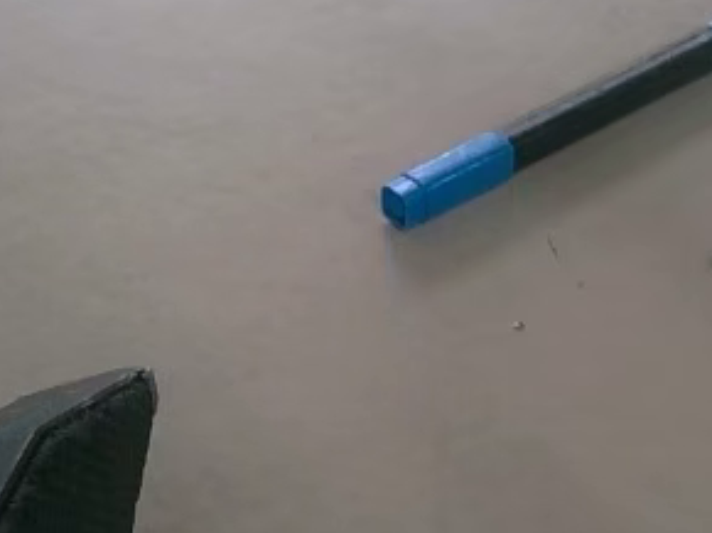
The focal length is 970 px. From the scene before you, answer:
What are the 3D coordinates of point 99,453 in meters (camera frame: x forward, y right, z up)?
(0.083, -0.022, -0.016)

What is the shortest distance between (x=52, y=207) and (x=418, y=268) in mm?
71

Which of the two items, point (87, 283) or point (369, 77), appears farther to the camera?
point (369, 77)

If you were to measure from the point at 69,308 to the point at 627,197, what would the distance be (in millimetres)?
118

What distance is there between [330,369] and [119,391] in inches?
3.29

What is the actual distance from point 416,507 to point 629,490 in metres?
0.04

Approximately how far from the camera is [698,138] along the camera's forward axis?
0.23m

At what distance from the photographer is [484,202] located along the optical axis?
0.21 m

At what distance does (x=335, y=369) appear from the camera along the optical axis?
17.2 centimetres

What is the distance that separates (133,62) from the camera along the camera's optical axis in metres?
0.22

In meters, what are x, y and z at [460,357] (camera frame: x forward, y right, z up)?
(0.177, 0.019, -0.017)

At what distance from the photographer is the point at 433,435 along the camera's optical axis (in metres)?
0.16

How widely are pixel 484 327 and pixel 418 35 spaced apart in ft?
0.30

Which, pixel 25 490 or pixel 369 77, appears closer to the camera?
pixel 25 490

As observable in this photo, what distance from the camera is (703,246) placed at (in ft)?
0.67

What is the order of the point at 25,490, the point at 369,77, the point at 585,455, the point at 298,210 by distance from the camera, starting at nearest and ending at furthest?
the point at 25,490 < the point at 585,455 < the point at 298,210 < the point at 369,77

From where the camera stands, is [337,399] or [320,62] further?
[320,62]

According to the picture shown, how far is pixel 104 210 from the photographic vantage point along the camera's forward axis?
0.629 feet

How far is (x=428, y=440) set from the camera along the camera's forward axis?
16.3cm

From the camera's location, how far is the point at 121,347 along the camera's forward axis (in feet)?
0.56

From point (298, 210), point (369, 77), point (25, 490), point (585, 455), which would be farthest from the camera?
point (369, 77)

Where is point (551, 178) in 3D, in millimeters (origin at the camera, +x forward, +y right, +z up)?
(213, 43, 19)
